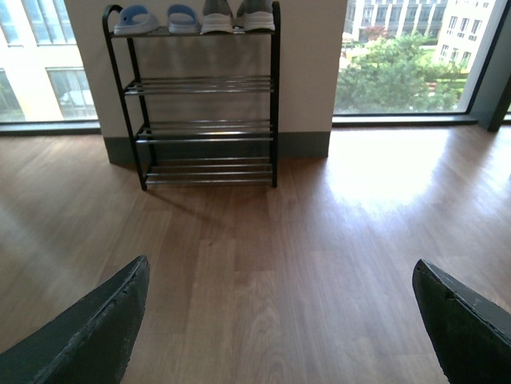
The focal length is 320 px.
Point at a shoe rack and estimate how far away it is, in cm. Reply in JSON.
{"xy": [152, 138], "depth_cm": 123.4}
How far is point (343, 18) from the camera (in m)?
1.036
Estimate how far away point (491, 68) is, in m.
1.479
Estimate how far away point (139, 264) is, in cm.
9.2
